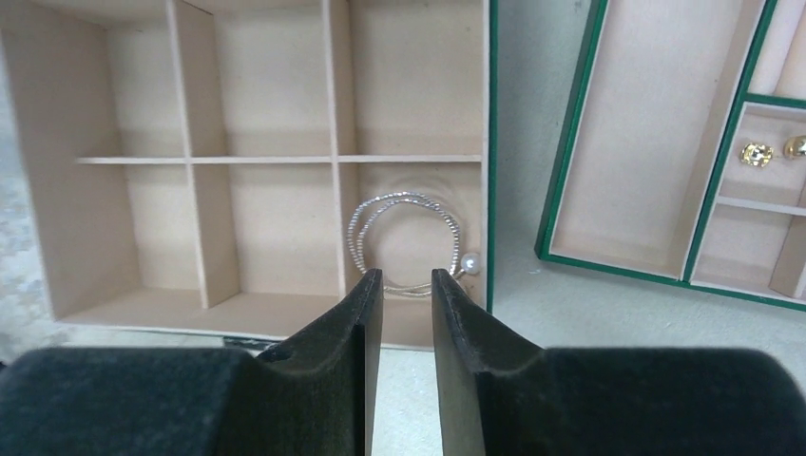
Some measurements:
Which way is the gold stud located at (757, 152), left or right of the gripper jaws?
right
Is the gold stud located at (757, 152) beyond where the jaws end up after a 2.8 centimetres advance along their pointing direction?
yes
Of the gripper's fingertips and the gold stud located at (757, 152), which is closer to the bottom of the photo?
the gripper's fingertips
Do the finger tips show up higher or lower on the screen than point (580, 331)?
higher
